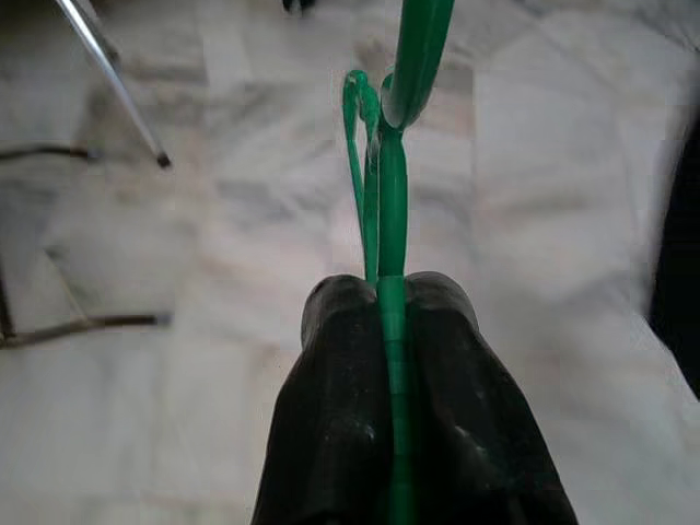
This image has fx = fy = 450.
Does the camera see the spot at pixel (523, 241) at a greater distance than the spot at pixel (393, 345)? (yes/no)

Yes.

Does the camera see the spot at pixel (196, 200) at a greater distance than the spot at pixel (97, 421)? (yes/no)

Yes.

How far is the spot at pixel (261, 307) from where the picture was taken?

Around 31.1 inches.

